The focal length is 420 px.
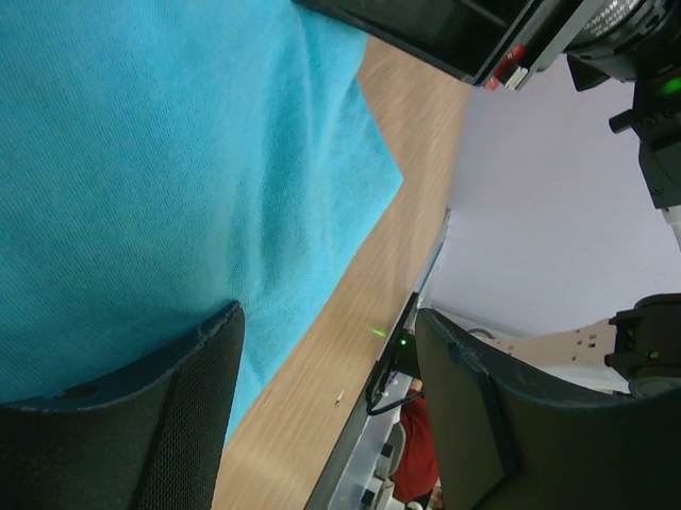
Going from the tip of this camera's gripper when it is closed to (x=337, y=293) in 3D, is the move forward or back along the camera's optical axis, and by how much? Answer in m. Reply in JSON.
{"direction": "forward", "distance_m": 0.181}

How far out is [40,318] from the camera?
3.99 inches

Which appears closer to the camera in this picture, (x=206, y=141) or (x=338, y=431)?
(x=206, y=141)

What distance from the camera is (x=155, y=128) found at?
4.28 inches

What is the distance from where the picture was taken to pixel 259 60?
134 mm

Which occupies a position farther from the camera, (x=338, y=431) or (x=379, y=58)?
(x=338, y=431)

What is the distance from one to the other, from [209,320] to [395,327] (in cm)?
54.1

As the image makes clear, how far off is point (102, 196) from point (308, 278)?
3.94 inches

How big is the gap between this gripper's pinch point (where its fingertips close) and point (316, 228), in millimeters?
44

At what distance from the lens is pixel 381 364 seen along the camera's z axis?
1.966ft

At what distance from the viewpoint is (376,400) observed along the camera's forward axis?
1.954 ft

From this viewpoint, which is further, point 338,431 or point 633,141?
point 633,141

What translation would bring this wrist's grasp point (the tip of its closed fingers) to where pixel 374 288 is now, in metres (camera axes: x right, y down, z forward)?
(0.037, 0.014, 0.290)

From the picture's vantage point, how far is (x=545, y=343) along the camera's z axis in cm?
47.9

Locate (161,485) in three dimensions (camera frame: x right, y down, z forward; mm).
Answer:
(-34, 43, 77)

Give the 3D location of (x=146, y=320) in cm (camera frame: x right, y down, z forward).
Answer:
(-6.0, 1.9, 12.7)

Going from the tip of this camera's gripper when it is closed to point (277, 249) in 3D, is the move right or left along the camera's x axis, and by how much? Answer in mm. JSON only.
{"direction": "left", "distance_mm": 22}

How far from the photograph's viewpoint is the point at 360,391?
0.552m

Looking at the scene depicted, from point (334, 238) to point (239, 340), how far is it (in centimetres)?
8.4

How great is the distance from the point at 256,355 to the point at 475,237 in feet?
2.356

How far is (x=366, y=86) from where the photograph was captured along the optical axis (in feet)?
0.833

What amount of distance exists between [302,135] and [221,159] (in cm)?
3.8

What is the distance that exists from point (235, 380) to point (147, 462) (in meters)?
0.063

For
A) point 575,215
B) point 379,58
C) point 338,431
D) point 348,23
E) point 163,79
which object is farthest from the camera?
point 575,215

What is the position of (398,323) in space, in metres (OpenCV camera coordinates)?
(0.088, 0.103, 0.649)

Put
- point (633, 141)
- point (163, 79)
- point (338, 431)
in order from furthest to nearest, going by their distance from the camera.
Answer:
point (633, 141)
point (338, 431)
point (163, 79)

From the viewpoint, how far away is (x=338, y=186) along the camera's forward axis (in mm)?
201
